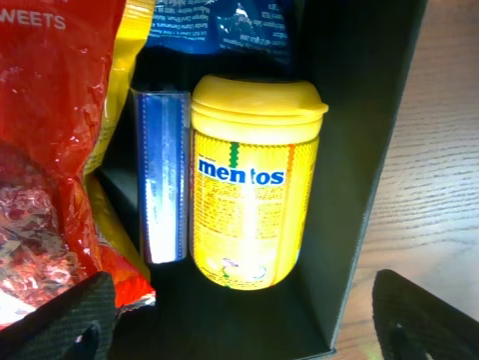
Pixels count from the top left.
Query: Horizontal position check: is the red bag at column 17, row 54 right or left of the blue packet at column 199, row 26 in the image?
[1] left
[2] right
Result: 1
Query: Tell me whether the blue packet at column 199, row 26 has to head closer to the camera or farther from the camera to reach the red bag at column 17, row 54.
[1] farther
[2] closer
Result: 2
